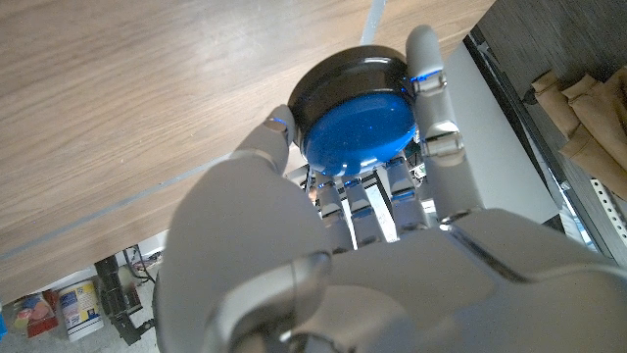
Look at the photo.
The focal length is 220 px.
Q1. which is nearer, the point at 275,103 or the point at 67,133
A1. the point at 67,133

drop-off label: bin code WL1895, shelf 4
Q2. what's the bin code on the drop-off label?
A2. the bin code is WL1895.

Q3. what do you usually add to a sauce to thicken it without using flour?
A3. a cornstarch slurry

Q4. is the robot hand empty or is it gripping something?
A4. it's gripping something round between its fingers.

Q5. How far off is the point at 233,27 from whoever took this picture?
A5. 176 millimetres

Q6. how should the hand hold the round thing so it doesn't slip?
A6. keep the fingers on opposite sides of its rim and squeeze gently but firmly.

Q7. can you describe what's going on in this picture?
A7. a grey robot hand is holding a round black and blue object over a light wood-look surface. off to the sides you can see some brown paper-like material on a dark surface and a few containers or packets low on the left.

